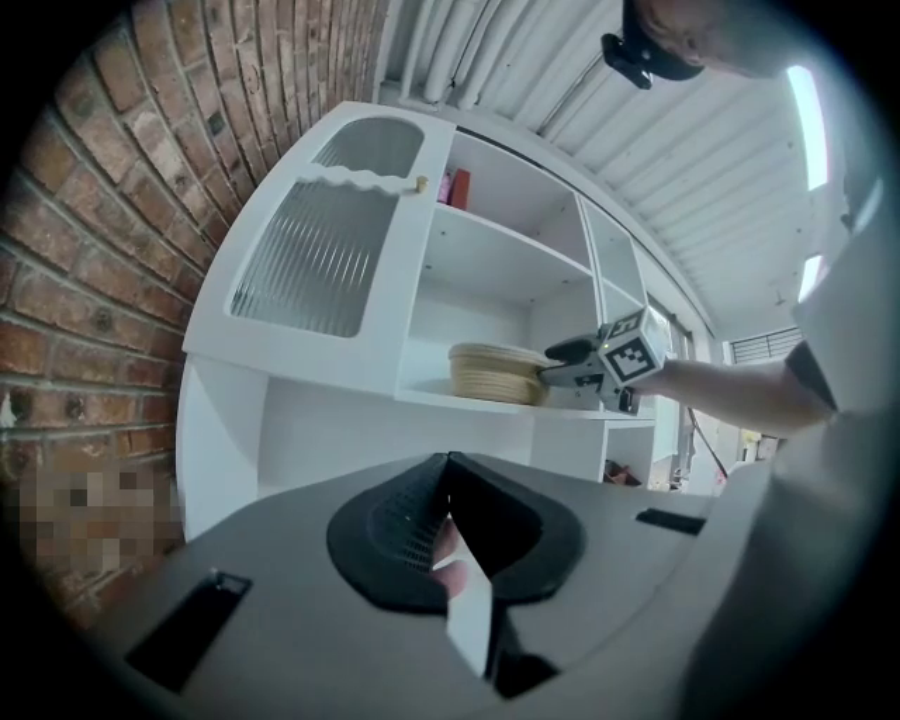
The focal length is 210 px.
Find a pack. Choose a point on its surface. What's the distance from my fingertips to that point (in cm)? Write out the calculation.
Where the fingertips would meet: pixel (463, 451), depth: about 11.0 cm
Pack: pixel (497, 373), depth: about 34.8 cm
Forward = object depth - fingertip depth = 34.8 - 11.0 = 23.8 cm
Right of the fingertips: about 7.2 cm
Down from the fingertips: about -2.1 cm
Straight-line distance = sqrt(forward^2 + right^2 + down^2) = sqrt(23.8^2 + 7.2^2 + (-2.1)^2) = 25.0 cm
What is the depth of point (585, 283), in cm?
44.5
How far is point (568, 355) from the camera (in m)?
0.357
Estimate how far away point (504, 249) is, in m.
0.407
